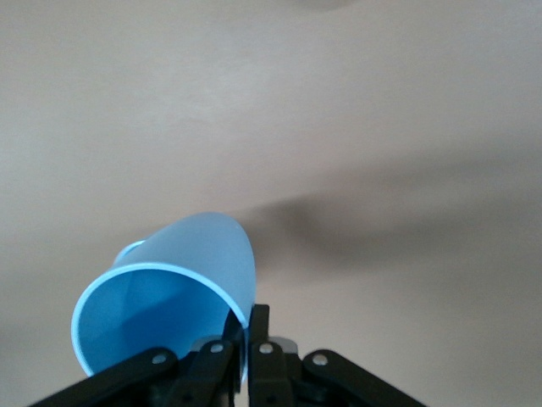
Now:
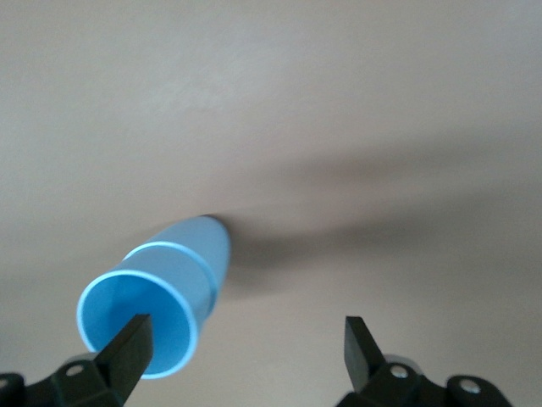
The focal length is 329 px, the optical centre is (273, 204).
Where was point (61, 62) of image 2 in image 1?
[68, 80]
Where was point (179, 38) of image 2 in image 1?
[172, 56]
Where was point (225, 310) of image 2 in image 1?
hidden
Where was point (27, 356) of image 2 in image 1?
[38, 351]
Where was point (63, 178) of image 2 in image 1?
[71, 185]
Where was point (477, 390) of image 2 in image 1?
on the gripper
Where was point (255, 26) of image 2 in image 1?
[241, 43]
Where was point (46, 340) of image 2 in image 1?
[55, 336]
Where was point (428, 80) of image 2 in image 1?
[405, 90]
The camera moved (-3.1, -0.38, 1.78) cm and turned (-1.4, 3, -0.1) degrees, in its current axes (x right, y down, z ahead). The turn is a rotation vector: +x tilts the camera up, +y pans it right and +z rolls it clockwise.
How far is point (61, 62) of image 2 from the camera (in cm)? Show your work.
In image 1: (68, 80)
Lens distortion: small
Without the rotation = (68, 80) rotated by (1.4, -3, 0.1) degrees = (41, 66)
Shift in x = 41 - 61 = -20 px
Pixels from centre = 41 - 273 = -232 px
Depth = (focal length * move right - pixels from centre * move ahead) / shift = (329 * (-3.1) - (-232) * 1.78) / (-20) = (-1019.9 - (-412.96)) / (-20) = -606.94 / (-20) = 30.3 cm
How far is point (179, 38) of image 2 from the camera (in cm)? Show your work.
In image 1: (172, 56)
Lens distortion: small
Without the rotation = (172, 56) rotated by (1.4, -3, 0.1) degrees = (152, 43)
Shift in x = 152 - 179 = -27 px
Pixels from centre = 152 - 273 = -121 px
Depth = (focal length * move right - pixels from centre * move ahead) / shift = (329 * (-3.1) - (-121) * 1.78) / (-27) = (-1019.9 - (-215.38)) / (-27) = -804.52 / (-27) = 29.8 cm
